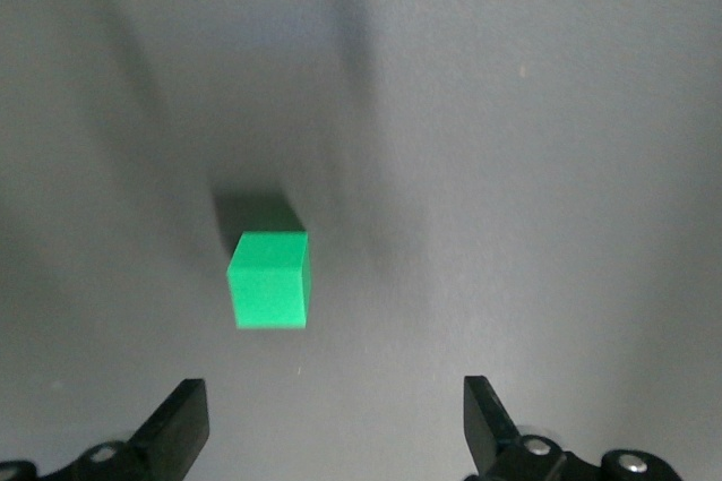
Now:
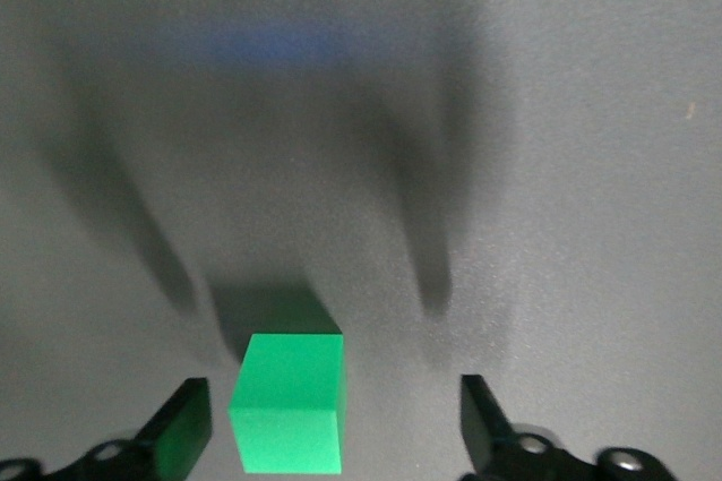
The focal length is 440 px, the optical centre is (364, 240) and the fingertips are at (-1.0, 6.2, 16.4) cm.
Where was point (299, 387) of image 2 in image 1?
[276, 258]
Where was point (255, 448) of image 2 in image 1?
[245, 304]
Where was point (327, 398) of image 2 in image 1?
[295, 262]
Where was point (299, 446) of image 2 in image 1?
[276, 301]
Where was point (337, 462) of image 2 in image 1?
[303, 316]
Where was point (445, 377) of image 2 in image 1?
[383, 271]
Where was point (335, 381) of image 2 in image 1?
[301, 256]
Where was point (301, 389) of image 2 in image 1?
[277, 259]
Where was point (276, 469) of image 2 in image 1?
[259, 321]
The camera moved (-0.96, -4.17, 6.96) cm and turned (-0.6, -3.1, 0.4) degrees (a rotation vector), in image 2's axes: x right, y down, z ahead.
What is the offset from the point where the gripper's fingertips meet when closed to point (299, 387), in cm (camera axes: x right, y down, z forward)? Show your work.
Match in image 1: (276, 258)
Lens distortion: small
Corrected for the turn = (276, 258) rotated by (0.6, 3.1, -0.4) degrees = (301, 254)
Disparity in y = 254 − 387 = -133 px
Pixels from centre = 254 − 240 = 14 px
Depth = (focal length × move down − pixels from centre × move ahead) ÷ disparity = (440 × (-4.17) − 14 × 6.96) ÷ (-133) = (-1834.8 − 97.44) ÷ (-133) = -1932.24 ÷ (-133) = 14.5 cm
Right of the camera = (x − centre x) × depth ÷ focal length = (299 − 364) × 14.5 ÷ 440 = -2.1 cm
Down from the camera = (y − centre y) × depth ÷ focal length = (387 − 240) × 14.5 ÷ 440 = 4.8 cm
Offset = (right, down, depth) − fingertips = (-2.1, 4.8, 14.5) − (-1.0, 6.2, 16.4) = (-1.1, -1.4, -1.9) cm
Between the fingers? maybe
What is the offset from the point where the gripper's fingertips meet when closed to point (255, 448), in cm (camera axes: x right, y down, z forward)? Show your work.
Match in image 1: (245, 304)
Lens distortion: small
Corrected for the turn = (245, 304) rotated by (0.6, 3.1, -0.4) degrees = (271, 299)
Disparity in y = 299 − 448 = -149 px
Pixels from centre = 299 − 240 = 59 px
Depth = (focal length × move down − pixels from centre × move ahead) ÷ disparity = (440 × (-4.17) − 59 × 6.96) ÷ (-149) = (-1834.8 − 410.64) ÷ (-149) = -2245.44 ÷ (-149) = 15.1 cm
Right of the camera = (x − centre x) × depth ÷ focal length = (255 − 364) × 15.1 ÷ 440 = -3.7 cm
Down from the camera = (y − centre y) × depth ÷ focal length = (448 − 240) × 15.1 ÷ 440 = 7.1 cm
Offset = (right, down, depth) − fingertips = (-3.7, 7.1, 15.1) − (-1.0, 6.2, 16.4) = (-2.7, 0.9, -1.3) cm
Between the fingers? maybe
